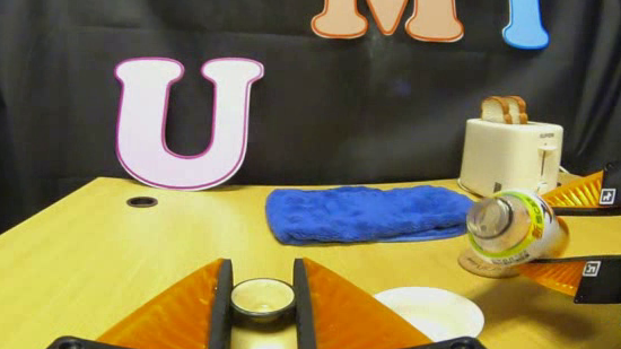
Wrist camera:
The camera sees the blue cloth near (x=369, y=214) at a depth of 49.6 centimeters.
The camera sees the toaster near (x=510, y=155) at a depth of 54.2 centimeters.
The camera sees the bottle near (x=514, y=227) at a depth of 18.9 centimeters.
